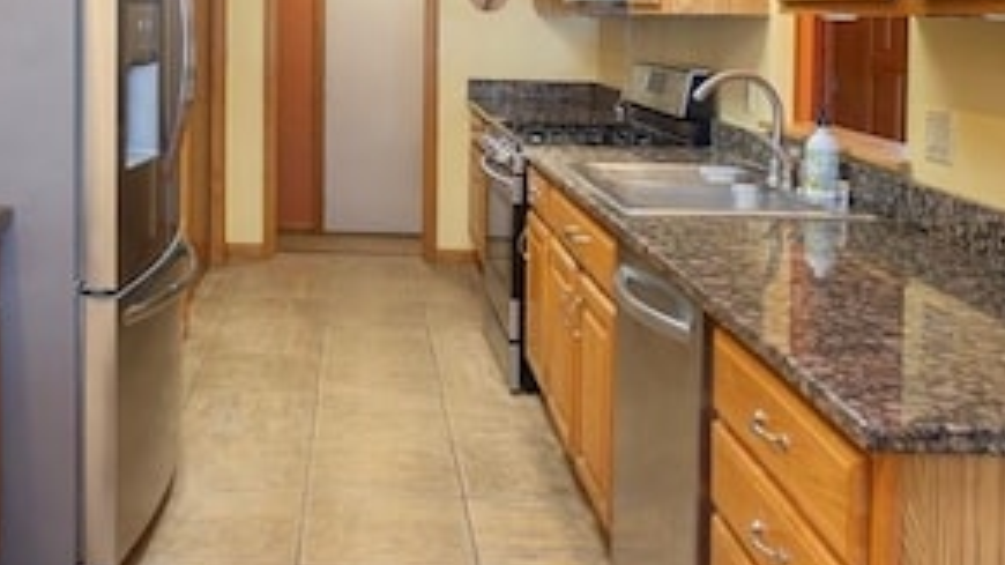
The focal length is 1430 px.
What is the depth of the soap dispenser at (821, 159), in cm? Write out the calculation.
Endpoints: (822, 113), (828, 205)
Real span: about 21.1 cm
Span in pixels = sqrt((828 - 822)^2 + (205 - 113)^2) = 92 px
Distance = focal length * real span / span in pixels = 1430 * 21.1 / 92 = 328.0 cm
